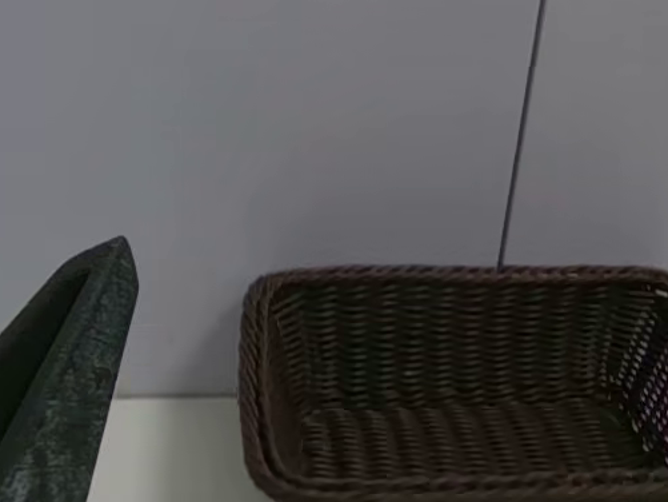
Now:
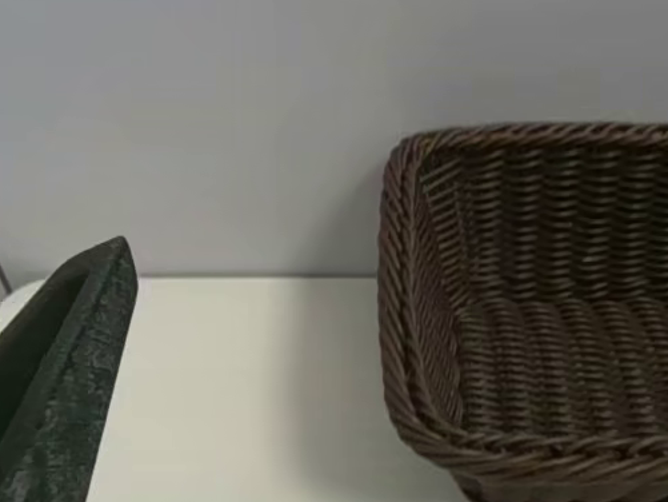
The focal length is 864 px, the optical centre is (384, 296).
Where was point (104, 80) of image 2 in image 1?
[14, 227]
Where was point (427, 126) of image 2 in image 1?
[275, 268]
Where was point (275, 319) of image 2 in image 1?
[150, 431]
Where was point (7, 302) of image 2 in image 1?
out of view
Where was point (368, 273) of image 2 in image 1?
[229, 390]
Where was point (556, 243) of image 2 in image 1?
[382, 360]
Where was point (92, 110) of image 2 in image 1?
[1, 251]
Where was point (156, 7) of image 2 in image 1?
[64, 170]
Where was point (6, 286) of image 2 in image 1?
out of view
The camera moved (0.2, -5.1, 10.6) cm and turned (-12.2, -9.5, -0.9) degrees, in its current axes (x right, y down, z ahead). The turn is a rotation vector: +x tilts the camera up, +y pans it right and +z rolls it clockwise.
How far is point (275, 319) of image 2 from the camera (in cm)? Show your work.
Same point in image 1: (150, 431)
Lens distortion: small
Corrected for the turn = (150, 431) rotated by (12.2, 9.5, 0.9) degrees = (300, 242)
Parallax in y = 242 − 319 = -77 px
Pixels from centre = 242 − 296 = -54 px
Depth = (focal length × move down − pixels from centre × move ahead) / parallax = (864 × (-5.1) − (-54) × 10.6) / (-77) = (-4406.4 − (-572.4)) / (-77) = -3834 / (-77) = 49.8 cm
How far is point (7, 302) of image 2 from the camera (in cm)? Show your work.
Same point in image 1: out of view, so can't triangulate
Estimated depth ≈ 50.6 cm
